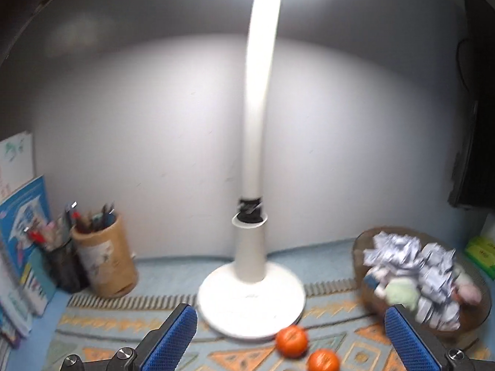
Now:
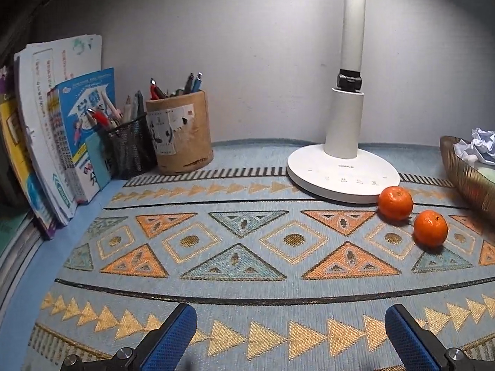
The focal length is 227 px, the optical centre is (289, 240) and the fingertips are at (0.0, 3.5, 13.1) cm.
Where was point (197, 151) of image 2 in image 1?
[122, 280]
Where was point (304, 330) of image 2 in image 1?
out of view
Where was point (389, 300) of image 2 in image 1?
out of view
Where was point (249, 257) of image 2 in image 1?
out of view
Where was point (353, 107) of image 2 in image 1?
[255, 237]
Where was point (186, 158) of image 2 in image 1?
[113, 287]
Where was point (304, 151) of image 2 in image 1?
[213, 280]
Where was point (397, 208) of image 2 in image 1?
[292, 349]
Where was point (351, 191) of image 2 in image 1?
[253, 328]
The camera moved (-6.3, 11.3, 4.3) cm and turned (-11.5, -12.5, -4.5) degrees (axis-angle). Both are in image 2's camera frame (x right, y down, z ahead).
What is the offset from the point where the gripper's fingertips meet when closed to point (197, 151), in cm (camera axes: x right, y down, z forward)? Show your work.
Match in image 1: (122, 280)
Lens distortion: too large to triangulate
Depth by eye: about 29.6 cm
Right of the camera: about -13.4 cm
Down from the camera: about -13.0 cm
Offset = (right, down, depth) - fingertips = (-13.4, -13.0, 29.6) - (0.0, 3.5, 13.1) = (-13.4, -16.5, 16.5) cm
Is that point where the fingertips would close? no
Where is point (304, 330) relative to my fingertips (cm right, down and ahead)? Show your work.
Match in image 1: out of view, so can't triangulate
Depth by eye: about 14.3 cm
Right of the camera: about 1.0 cm
Down from the camera: about 6.0 cm
Offset = (right, down, depth) - fingertips = (1.0, 6.0, 14.3) - (0.0, 3.5, 13.1) = (1.0, 2.5, 1.2) cm
Is that point where the fingertips would close? no
